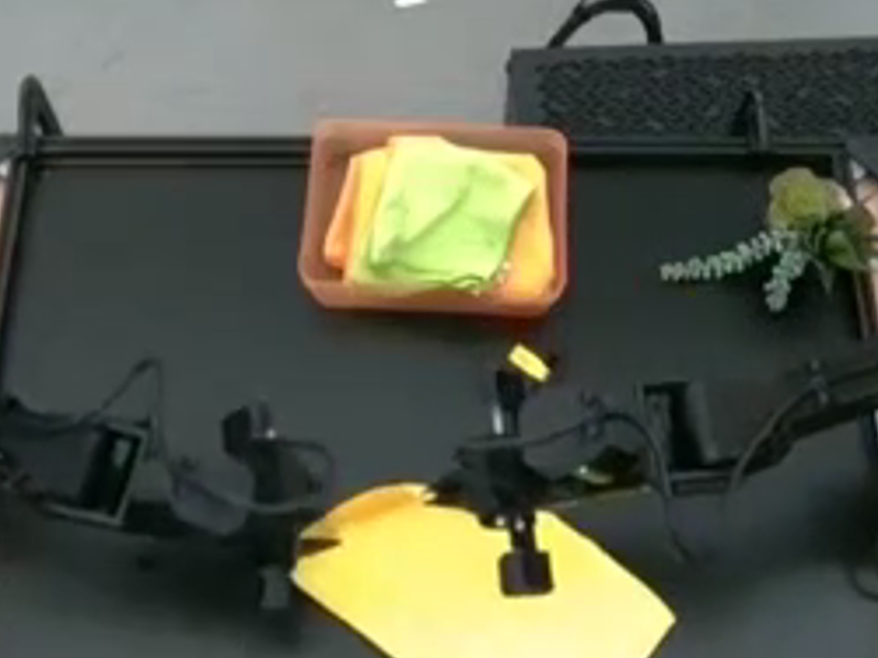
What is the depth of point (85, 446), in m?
0.83
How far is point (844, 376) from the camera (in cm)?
72.4
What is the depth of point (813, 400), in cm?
73.6
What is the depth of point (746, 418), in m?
0.76
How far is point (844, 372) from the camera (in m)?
0.72
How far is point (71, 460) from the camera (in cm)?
81.7
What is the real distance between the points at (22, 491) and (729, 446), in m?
0.51
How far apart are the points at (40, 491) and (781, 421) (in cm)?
52.1
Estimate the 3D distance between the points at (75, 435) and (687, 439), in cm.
44.4
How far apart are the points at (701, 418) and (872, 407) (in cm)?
11.3
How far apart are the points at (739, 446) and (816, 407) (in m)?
0.06
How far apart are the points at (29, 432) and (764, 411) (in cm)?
51.3
